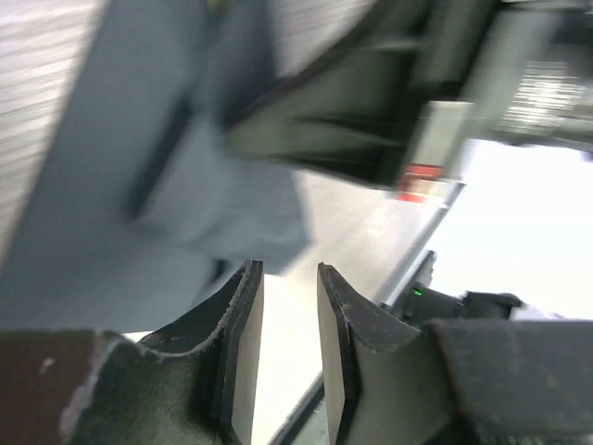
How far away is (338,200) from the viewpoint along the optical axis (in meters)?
0.296

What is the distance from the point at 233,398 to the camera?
75 millimetres

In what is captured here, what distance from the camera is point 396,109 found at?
15.6cm

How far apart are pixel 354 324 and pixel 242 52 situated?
0.491 ft

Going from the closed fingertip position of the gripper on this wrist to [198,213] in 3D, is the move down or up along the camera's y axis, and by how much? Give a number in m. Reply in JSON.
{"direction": "up", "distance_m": 0.023}

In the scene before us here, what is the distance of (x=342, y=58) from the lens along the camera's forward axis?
0.468 ft

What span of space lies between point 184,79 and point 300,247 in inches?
5.67

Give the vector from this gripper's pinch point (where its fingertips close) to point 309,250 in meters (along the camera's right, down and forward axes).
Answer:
(0.013, 0.002, 0.128)

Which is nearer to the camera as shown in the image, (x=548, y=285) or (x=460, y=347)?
(x=460, y=347)

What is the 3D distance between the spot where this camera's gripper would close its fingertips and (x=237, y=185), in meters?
0.067

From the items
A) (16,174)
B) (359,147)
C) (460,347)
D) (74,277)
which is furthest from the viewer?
(359,147)

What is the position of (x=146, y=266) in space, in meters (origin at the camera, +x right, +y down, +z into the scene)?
(-0.068, 0.019, 0.164)

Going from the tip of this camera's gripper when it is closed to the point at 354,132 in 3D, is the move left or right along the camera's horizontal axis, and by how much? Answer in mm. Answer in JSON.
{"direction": "right", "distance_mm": 28}

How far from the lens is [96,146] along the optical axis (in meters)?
0.134

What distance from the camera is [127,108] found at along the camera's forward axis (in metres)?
0.140

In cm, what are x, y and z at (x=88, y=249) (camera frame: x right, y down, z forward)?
(-8.1, 1.0, 14.0)

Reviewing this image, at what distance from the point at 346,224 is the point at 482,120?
18.8 cm

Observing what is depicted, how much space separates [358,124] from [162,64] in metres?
0.086

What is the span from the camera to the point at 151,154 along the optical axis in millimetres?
152

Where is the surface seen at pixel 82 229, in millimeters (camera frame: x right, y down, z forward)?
(-81, 2, 136)

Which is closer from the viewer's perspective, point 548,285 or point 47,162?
point 47,162

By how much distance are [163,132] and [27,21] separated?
0.056 m

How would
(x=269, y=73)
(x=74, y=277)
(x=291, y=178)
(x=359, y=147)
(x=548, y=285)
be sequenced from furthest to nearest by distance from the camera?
(x=548, y=285)
(x=291, y=178)
(x=269, y=73)
(x=359, y=147)
(x=74, y=277)

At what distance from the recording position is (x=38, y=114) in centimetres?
11.7

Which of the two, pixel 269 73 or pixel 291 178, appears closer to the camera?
pixel 269 73

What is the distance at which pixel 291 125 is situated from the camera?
0.540 feet

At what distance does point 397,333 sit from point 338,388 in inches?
0.71
